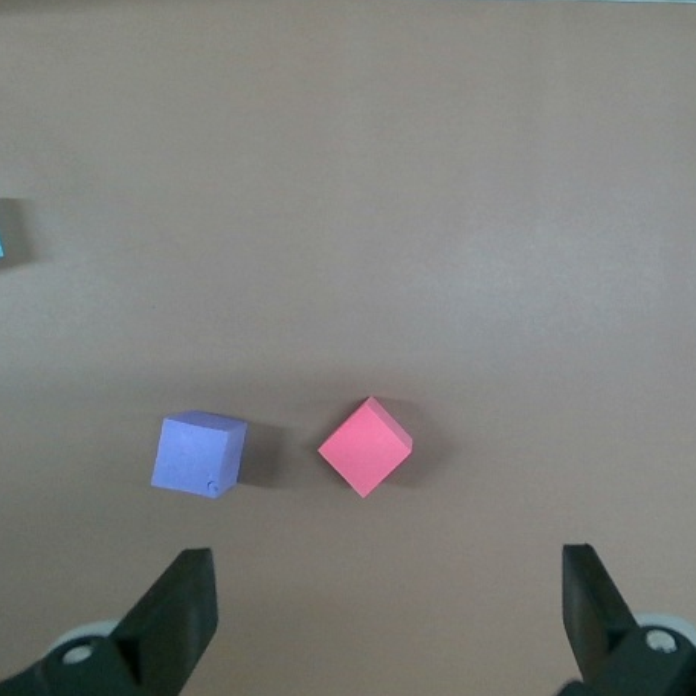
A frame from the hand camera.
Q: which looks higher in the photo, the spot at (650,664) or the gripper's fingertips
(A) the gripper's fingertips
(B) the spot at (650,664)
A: A
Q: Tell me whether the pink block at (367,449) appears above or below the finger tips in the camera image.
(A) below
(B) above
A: B
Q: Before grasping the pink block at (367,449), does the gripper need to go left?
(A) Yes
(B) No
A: A
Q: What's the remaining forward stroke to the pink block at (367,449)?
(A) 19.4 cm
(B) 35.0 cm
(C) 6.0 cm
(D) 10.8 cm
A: B
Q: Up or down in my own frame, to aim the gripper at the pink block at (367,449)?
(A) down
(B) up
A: A
